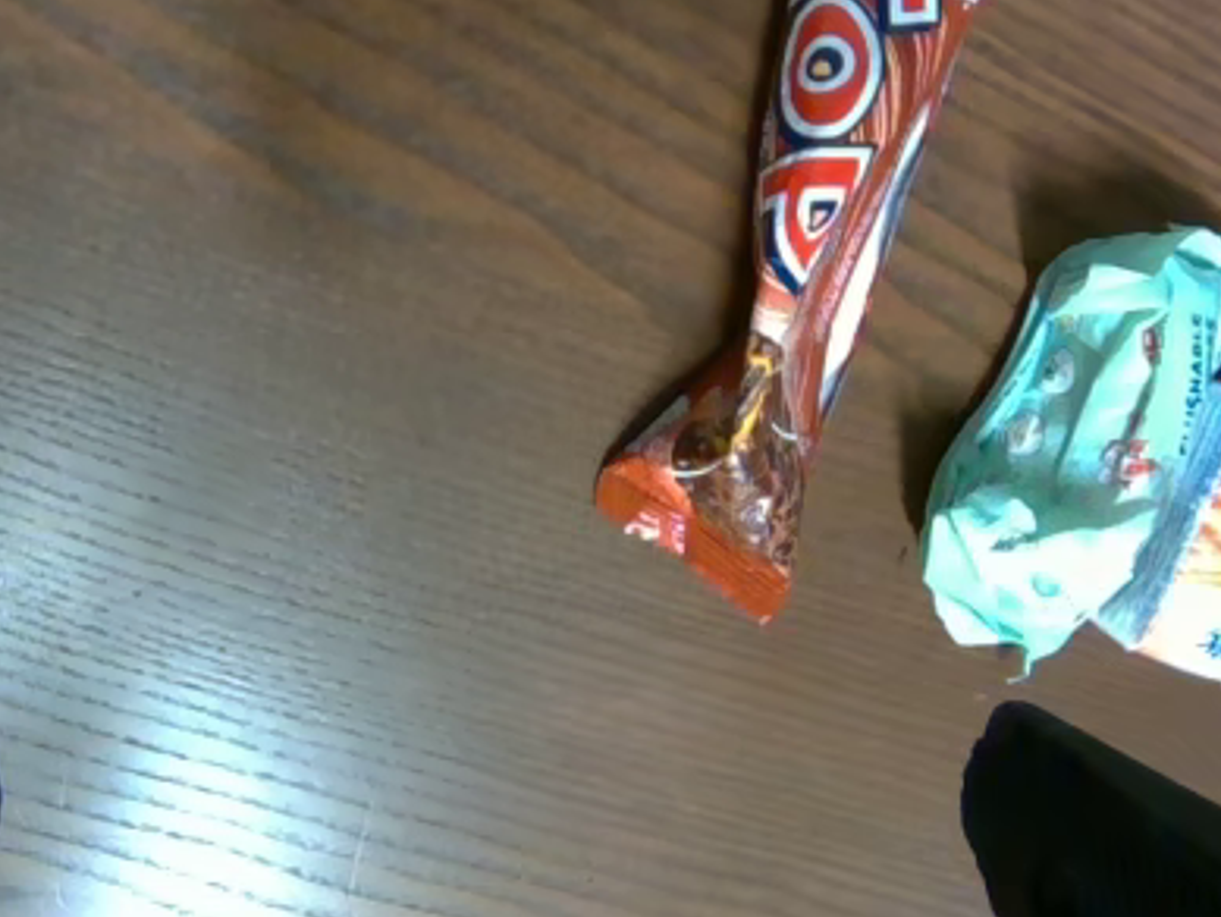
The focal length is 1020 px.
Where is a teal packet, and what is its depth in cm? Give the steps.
Pixel: (1059, 469)
Edges: (977, 644), (1185, 228)
Apparent size = sqrt((1185 - 977)^2 + (644 - 228)^2) = 465 px
True size: about 11.0 cm
Distance = focal length * true size / apparent size = 1020 * 11.0 / 465 = 24.1 cm
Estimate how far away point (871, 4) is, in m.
0.22
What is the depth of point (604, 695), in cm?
27.2
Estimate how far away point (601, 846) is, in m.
0.28
